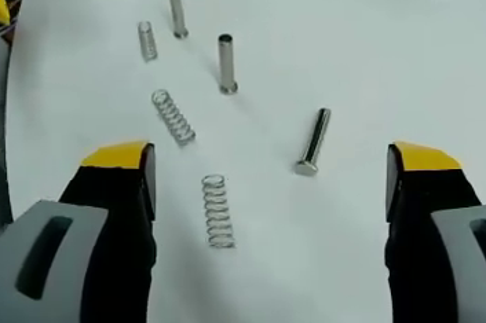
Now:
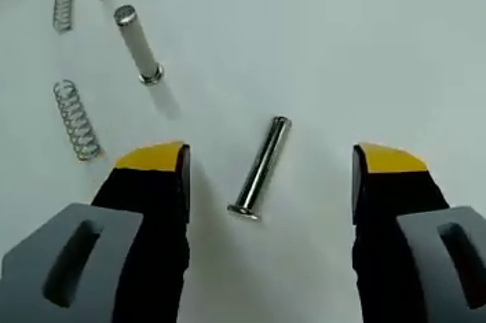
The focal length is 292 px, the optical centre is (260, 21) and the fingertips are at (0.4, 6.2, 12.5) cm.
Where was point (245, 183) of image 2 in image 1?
[305, 148]
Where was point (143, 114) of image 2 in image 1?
[226, 113]
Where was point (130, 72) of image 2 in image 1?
[211, 86]
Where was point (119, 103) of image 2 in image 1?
[205, 106]
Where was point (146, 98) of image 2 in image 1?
[227, 102]
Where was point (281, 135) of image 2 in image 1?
[326, 119]
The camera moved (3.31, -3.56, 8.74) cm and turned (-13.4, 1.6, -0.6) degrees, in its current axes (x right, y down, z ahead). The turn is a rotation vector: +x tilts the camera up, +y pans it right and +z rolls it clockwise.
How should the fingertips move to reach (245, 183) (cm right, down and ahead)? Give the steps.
Match in image 1: (305, 148)
Lens distortion: noticeable, but triangulation still works here
Without the rotation = (305, 148) rotated by (13.4, -1.6, 0.6) degrees = (293, 73)
Disparity in y = 73 - 183 = -110 px
Pixels from centre = 73 - 21 = 52 px
Depth = (focal length * move down - pixels from centre * move ahead) / disparity = (292 * (-3.56) - 52 * 8.74) / (-110) = (-1039.52 - 454.48) / (-110) = -1494 / (-110) = 13.6 cm
Right of the camera: about -0.8 cm
Down from the camera: about 8.5 cm
From the fingertips = (right, down, depth) - fingertips = (-0.8, 8.5, 13.6) - (0.4, 6.2, 12.5) = (-1.2, 2.3, 1.1) cm
Between the fingers? no
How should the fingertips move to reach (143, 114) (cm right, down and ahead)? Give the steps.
Match in image 1: (226, 113)
Lens distortion: too large to triangulate
Estimated depth: about 15.5 cm
Right of the camera: about -6.8 cm
Down from the camera: about 5.4 cm
From the fingertips = (right, down, depth) - fingertips = (-6.8, 5.4, 15.5) - (0.4, 6.2, 12.5) = (-7.2, -0.8, 3.0) cm
Between the fingers? no
